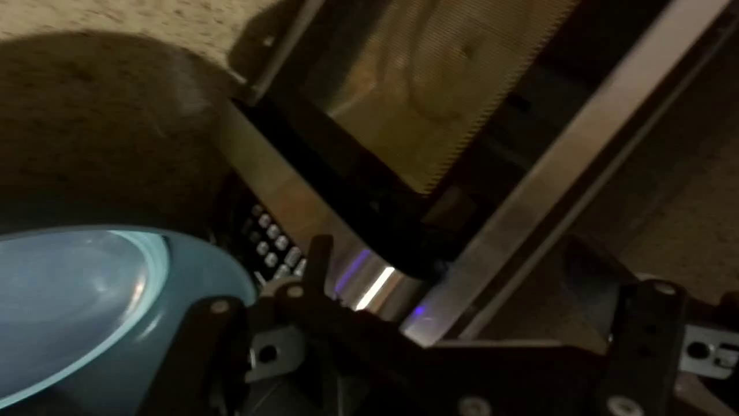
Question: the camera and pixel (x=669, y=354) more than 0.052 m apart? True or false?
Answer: true

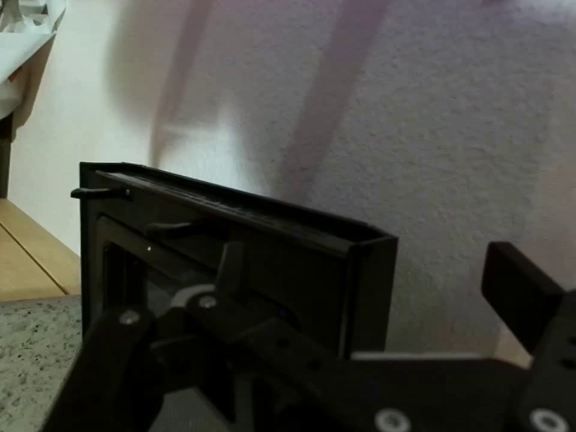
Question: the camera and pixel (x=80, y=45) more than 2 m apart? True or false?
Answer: false

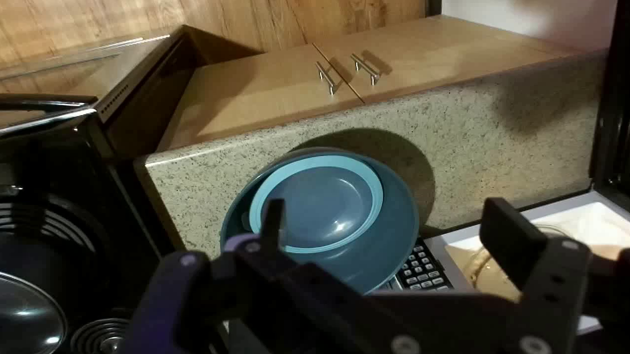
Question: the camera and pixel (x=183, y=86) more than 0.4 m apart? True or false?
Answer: true

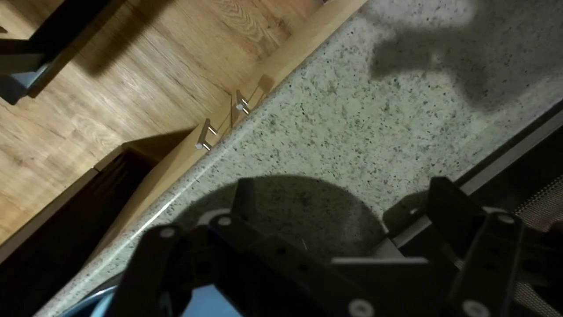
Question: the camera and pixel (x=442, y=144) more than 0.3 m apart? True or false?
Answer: true

